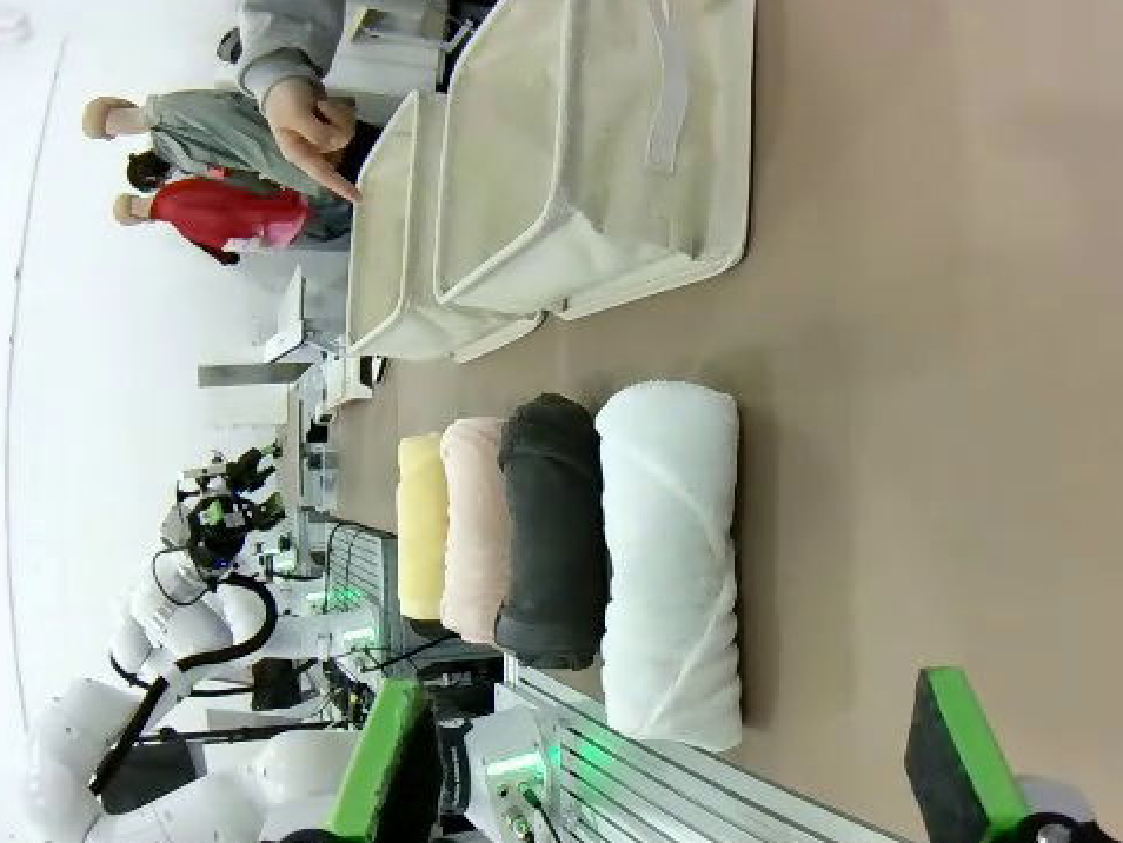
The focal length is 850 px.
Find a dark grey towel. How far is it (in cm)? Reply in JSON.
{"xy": [552, 618], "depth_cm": 62.5}
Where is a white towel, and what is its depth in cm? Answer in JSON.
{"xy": [672, 686], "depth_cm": 46.5}
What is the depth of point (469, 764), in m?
1.076
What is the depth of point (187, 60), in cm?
424.2
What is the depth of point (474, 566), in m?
0.785
